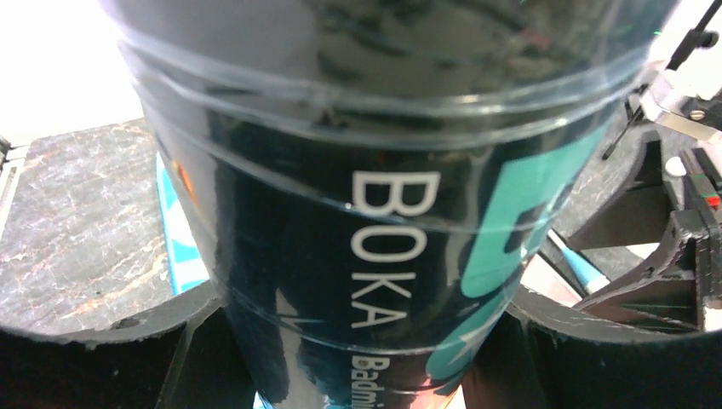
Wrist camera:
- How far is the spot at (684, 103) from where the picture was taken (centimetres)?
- Depth: 20.6 centimetres.
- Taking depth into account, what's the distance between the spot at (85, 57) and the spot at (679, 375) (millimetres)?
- About 713 millimetres, straight-line.
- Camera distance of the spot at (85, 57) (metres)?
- It's roughly 0.539 metres from the lens.
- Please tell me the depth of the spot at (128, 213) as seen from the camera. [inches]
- The depth is 18.5 inches.
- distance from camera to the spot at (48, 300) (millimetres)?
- Its depth is about 395 millimetres.
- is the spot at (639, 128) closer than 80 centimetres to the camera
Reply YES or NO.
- YES
